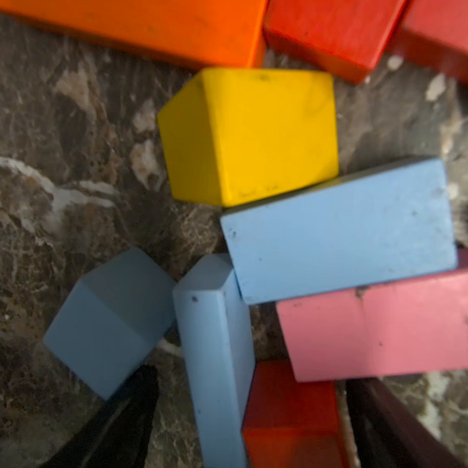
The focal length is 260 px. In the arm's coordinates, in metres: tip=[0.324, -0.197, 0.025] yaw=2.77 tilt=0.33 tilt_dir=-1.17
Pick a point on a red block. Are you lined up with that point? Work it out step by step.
Red block: at (288, 418)
Spot straight below the gripper: (247, 375)
Error right in the image ≈ 0.016 m
Error up in the image ≈ 0.002 m
Image right, in the arm's axes = (cos(yaw), sin(yaw)) = (cos(2.77), sin(2.77)) = (-0.932, 0.363)
Image up, in the arm's axes = (-sin(yaw), cos(yaw)) = (-0.363, -0.932)
Move = error right × image right + error up × image up = 0.016 × (-0.932, 0.363) + 0.002 × (-0.363, -0.932) = (-0.016, 0.004) m
New position = tip + move = (0.324, -0.197) + (-0.016, 0.004) = (0.308, -0.193) m
Length of the move = √((-0.016)² + 0.004²) = 0.016 m
Lined up (within 0.02 m)? 0.016 < 0.02, so yes
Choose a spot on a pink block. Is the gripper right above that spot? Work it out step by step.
Pink block: at (395, 328)
Spot straight below the gripper: (247, 375)
Error right in the image ≈ 0.044 m
Error up in the image ≈ 0.028 m
Image right, in the arm's axes = (cos(yaw), sin(yaw)) = (cos(2.77), sin(2.77)) = (-0.932, 0.363)
Image up, in the arm's axes = (-sin(yaw), cos(yaw)) = (-0.363, -0.932)
Move = error right × image right + error up × image up = 0.044 × (-0.932, 0.363) + 0.028 × (-0.363, -0.932) = (-0.051, -0.010) m
New position = tip + move = (0.324, -0.197) + (-0.051, -0.010) = (0.273, -0.207) m
Length of the move = √((-0.051)² + (-0.010)²) = 0.052 m
Lined up (within 0.02 m)? 0.052 ≥ 0.02, so no
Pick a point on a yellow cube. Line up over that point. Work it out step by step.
Yellow cube: at (249, 133)
Spot straight below the gripper: (247, 375)
Error right in the image ≈ 0.004 m
Error up in the image ≈ 0.077 m
Image right, in the arm's axes = (cos(yaw), sin(yaw)) = (cos(2.77), sin(2.77)) = (-0.932, 0.363)
Image up, in the arm's axes = (-sin(yaw), cos(yaw)) = (-0.363, -0.932)
Move = error right × image right + error up × image up = 0.004 × (-0.932, 0.363) + 0.077 × (-0.363, -0.932) = (-0.032, -0.070) m
New position = tip + move = (0.324, -0.197) + (-0.032, -0.070) = (0.292, -0.267) m
Length of the move = √((-0.032)² + (-0.070)²) = 0.077 m
Lined up already (within 0.02 m)? 0.077 ≥ 0.02, so no
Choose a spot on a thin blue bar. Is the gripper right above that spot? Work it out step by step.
Thin blue bar: at (215, 344)
Spot straight below the gripper: (247, 375)
Error right in the image ≈ -0.004 m
Error up in the image ≈ 0.025 m
Image right, in the arm's axes = (cos(yaw), sin(yaw)) = (cos(2.77), sin(2.77)) = (-0.932, 0.363)
Image up, in the arm's axes = (-sin(yaw), cos(yaw)) = (-0.363, -0.932)
Move = error right × image right + error up × image up = -0.004 × (-0.932, 0.363) + 0.025 × (-0.363, -0.932) = (-0.005, -0.025) m
New position = tip + move = (0.324, -0.197) + (-0.005, -0.025) = (0.319, -0.222) m
Length of the move = √((-0.005)² + (-0.025)²) = 0.025 m
Lined up (within 0.02 m)? 0.025 ≥ 0.02, so no
